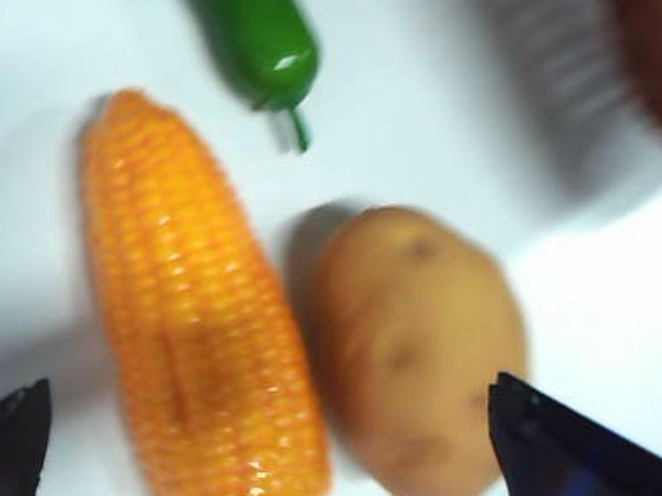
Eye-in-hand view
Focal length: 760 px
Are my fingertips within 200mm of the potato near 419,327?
Yep

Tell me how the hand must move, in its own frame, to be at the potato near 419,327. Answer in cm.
4.1cm right, 2.3cm down and 7.6cm forward

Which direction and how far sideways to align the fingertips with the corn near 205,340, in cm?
1.7cm left

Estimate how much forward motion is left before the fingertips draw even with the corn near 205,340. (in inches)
2.3in

